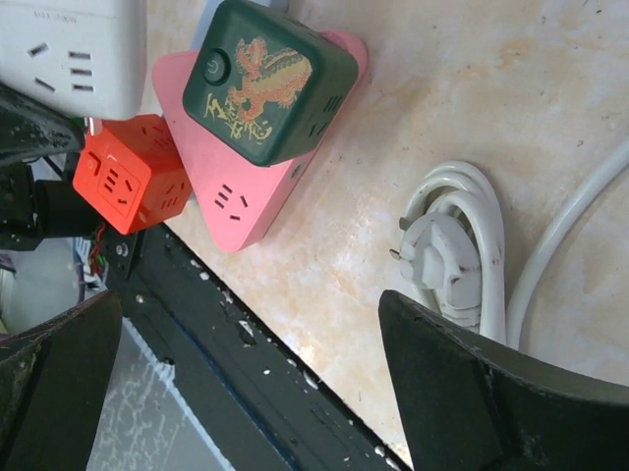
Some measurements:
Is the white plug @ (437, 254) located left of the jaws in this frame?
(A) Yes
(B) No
B
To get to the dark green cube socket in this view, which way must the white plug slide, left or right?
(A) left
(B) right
A
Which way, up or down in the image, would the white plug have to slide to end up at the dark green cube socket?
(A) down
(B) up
B
